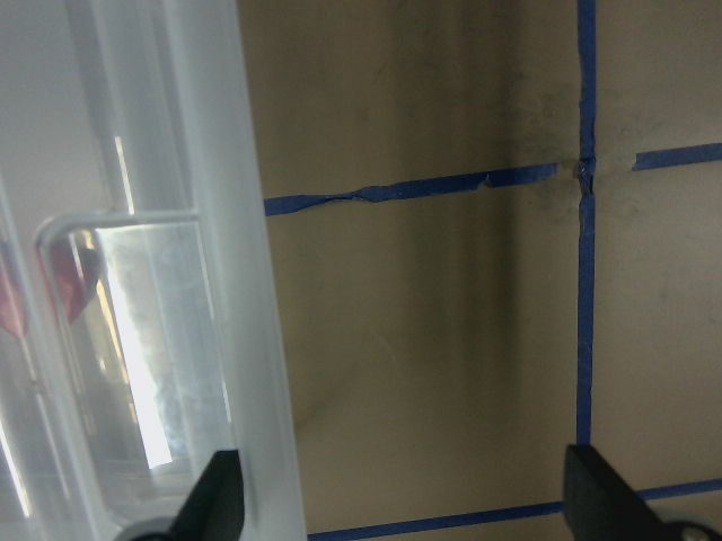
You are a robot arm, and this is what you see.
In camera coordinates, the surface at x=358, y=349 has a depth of 13.0 inches.
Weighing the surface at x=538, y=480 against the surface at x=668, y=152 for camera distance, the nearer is the surface at x=668, y=152.
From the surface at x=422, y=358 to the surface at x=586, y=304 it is 4.3 inches.
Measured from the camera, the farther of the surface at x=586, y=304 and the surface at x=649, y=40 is the surface at x=586, y=304.
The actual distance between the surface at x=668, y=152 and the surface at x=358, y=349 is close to 8.6 inches.
